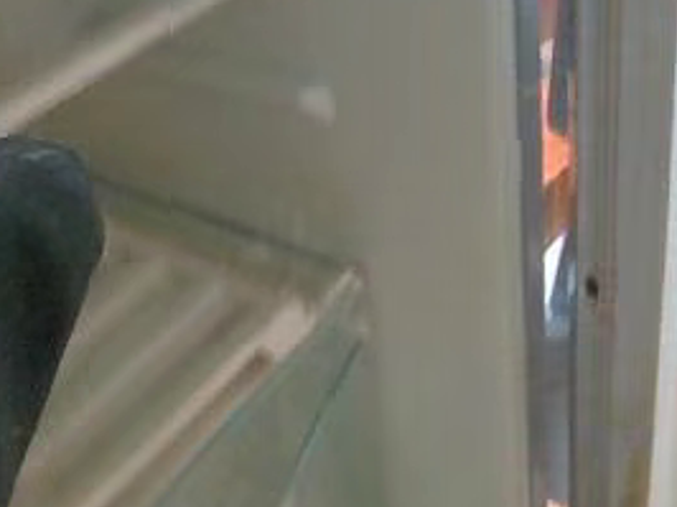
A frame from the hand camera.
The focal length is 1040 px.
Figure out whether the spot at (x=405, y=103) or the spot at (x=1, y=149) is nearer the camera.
the spot at (x=1, y=149)
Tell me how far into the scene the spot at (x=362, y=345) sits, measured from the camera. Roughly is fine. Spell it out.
fifty-four centimetres
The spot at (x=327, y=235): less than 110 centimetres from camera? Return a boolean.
true
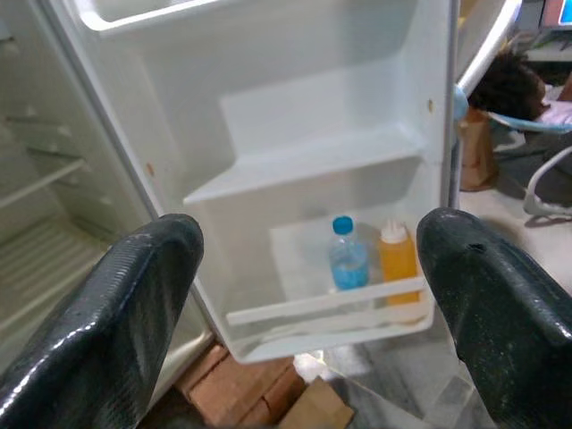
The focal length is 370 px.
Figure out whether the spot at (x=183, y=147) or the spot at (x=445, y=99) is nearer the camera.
the spot at (x=445, y=99)
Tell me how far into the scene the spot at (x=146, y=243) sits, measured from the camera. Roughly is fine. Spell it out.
seven centimetres
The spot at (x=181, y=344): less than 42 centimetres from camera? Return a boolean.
false
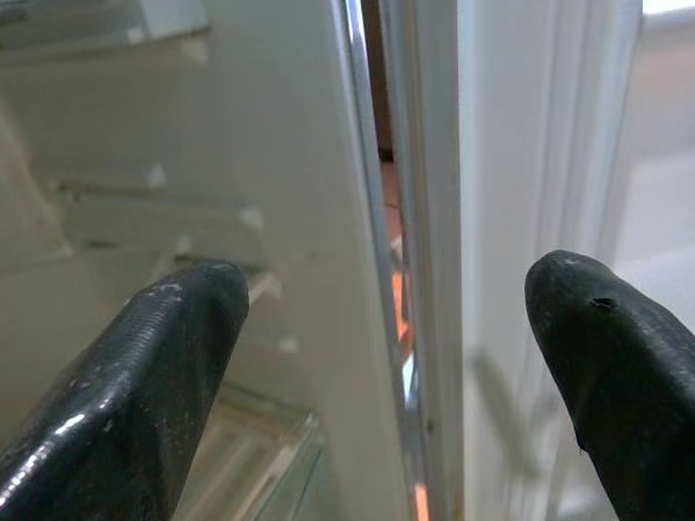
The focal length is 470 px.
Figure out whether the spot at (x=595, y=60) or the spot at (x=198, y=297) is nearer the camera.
the spot at (x=198, y=297)
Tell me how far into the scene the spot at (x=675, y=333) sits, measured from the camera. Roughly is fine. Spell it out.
six centimetres
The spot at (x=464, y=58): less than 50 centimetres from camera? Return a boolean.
true
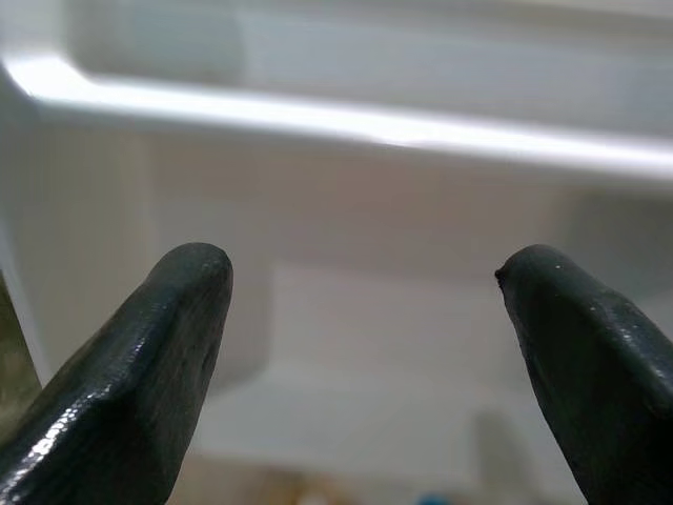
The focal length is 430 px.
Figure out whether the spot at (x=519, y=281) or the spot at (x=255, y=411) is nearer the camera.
the spot at (x=519, y=281)
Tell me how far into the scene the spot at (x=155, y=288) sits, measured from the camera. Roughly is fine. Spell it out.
seven centimetres
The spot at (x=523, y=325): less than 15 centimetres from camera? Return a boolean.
true
